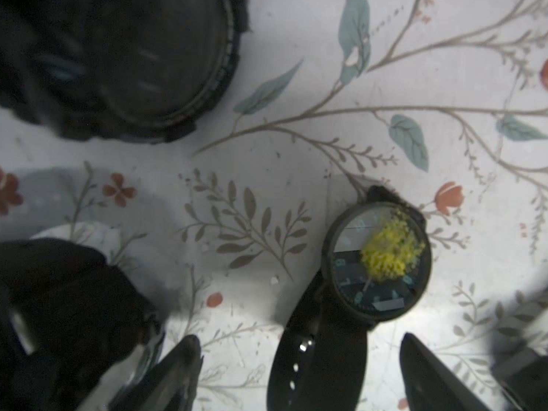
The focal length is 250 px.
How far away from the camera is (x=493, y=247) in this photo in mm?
95

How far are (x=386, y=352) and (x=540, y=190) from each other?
0.293 feet

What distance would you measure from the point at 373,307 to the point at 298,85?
0.260 feet

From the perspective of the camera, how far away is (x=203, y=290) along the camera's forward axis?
4.31 inches

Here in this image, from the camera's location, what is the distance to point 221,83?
8.1 cm

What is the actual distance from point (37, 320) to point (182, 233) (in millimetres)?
45

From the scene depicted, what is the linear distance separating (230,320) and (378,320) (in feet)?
0.206

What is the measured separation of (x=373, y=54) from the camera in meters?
0.084

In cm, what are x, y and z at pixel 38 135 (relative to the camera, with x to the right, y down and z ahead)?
(-8.6, -2.4, 10.0)

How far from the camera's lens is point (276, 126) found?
9.2 centimetres

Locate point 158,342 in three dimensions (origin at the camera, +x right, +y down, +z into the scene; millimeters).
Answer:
(-43, 48, 98)

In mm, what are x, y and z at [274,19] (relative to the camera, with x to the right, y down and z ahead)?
(1, -59, 84)

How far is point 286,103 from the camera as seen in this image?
9.0 cm

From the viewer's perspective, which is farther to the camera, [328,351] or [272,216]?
[272,216]

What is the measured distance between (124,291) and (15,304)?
26 millimetres

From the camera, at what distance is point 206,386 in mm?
121

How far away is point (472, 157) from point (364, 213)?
0.048 meters

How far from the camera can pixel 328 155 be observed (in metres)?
0.092

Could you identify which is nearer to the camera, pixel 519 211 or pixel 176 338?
pixel 519 211

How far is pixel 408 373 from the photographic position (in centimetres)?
8.4

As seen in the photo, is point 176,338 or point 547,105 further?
point 176,338
